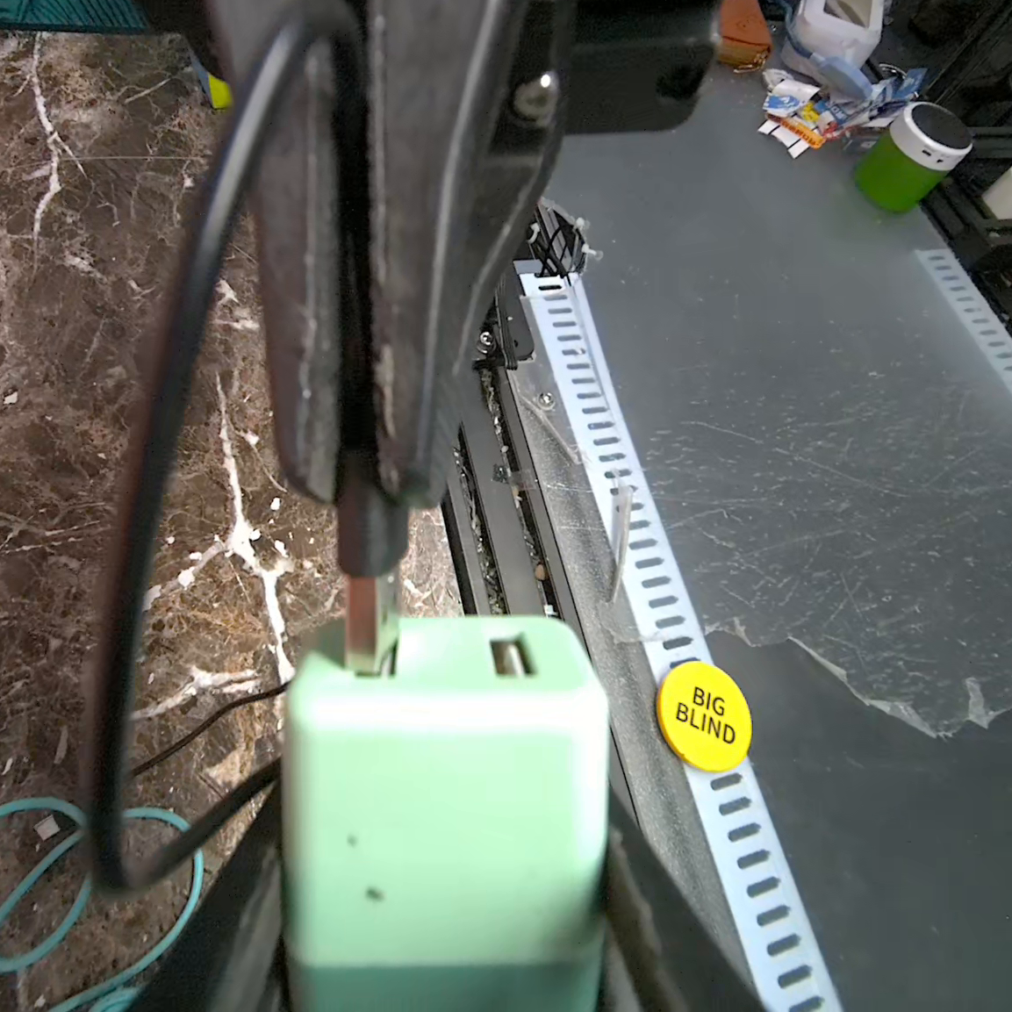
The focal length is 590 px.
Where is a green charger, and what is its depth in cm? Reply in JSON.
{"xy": [442, 806], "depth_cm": 6.9}
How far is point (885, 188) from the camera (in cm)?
52.6
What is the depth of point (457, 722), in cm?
6.8
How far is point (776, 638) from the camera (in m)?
0.344
